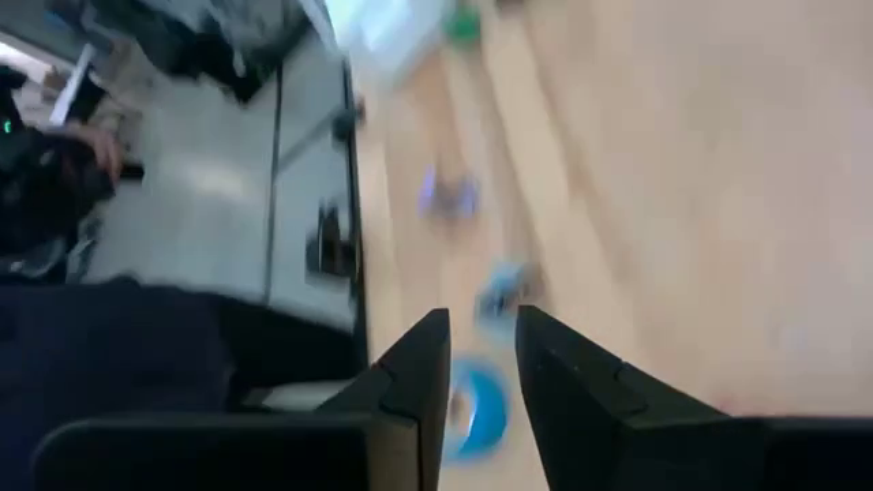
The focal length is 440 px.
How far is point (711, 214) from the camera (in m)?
0.245
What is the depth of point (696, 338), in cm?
23.4
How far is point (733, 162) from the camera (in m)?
0.244
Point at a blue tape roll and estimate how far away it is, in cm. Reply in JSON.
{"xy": [478, 383], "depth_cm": 29.2}
